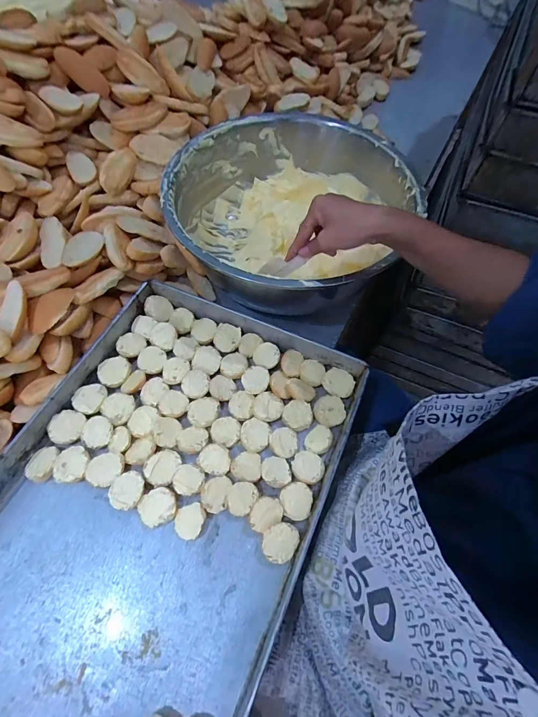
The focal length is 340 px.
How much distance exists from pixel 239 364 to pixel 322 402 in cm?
13.3

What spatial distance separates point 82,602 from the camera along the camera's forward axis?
1.231ft

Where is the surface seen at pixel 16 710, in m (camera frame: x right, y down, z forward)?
(-0.249, 0.347, 0.334)

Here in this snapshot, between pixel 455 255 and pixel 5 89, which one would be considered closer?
pixel 455 255

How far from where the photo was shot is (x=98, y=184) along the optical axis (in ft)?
1.75

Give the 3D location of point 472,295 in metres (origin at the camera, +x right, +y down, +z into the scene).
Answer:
(0.244, -0.075, 0.405)

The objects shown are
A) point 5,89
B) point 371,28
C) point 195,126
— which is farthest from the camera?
point 371,28

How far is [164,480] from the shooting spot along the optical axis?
425 mm

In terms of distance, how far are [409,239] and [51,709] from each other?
60.5 cm

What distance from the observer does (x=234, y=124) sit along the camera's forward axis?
1.882 ft

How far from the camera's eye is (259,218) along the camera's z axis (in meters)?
0.63

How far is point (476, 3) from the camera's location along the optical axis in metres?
1.17

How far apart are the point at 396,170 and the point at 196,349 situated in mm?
432

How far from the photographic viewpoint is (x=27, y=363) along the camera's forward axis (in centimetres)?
43.8

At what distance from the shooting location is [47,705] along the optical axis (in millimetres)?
336

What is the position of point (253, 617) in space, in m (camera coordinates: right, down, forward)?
(-0.017, 0.285, 0.373)

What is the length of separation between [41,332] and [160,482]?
246mm

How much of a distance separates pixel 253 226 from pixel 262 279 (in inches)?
10.39

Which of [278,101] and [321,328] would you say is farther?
[278,101]

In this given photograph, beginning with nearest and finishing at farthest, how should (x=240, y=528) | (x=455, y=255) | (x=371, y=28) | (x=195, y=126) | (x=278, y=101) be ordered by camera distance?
(x=455, y=255), (x=240, y=528), (x=195, y=126), (x=278, y=101), (x=371, y=28)

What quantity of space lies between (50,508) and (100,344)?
217 millimetres

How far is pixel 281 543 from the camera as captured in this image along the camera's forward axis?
1.279 ft
